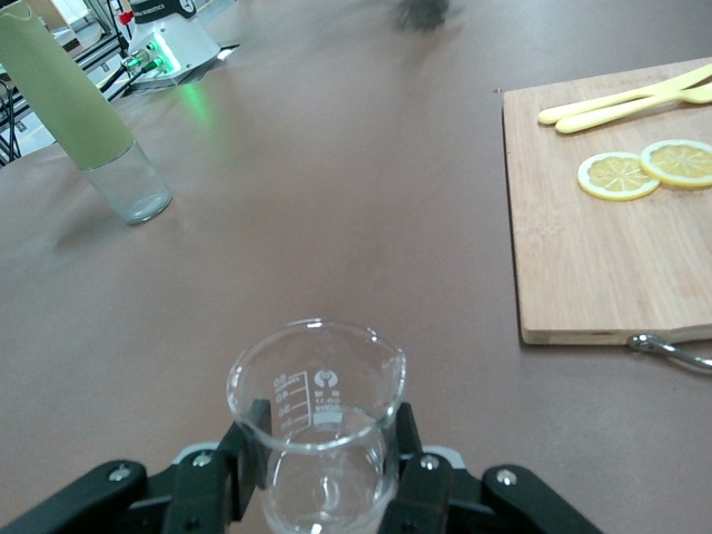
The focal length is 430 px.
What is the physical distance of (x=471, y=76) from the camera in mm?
565

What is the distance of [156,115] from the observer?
81.5cm

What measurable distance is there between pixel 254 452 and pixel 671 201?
0.325m

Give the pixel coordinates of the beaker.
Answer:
(317, 413)

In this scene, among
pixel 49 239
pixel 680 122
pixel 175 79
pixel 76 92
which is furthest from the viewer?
pixel 175 79

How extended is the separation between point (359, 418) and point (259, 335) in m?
0.206

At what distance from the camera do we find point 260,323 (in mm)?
357

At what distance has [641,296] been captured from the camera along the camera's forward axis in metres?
0.261

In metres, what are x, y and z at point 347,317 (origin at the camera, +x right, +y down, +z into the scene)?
(-0.009, 0.038, 0.336)

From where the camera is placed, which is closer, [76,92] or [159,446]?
[159,446]

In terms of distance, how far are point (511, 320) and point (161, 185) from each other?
1.487 ft

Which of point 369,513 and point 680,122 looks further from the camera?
point 680,122

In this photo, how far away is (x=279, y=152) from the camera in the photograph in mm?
563

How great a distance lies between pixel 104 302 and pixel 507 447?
0.404 m

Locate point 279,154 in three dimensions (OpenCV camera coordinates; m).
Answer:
(-0.103, -0.149, 0.560)

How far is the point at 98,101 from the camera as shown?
46.0 centimetres

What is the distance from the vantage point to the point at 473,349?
0.286 meters

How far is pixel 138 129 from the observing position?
0.785 metres
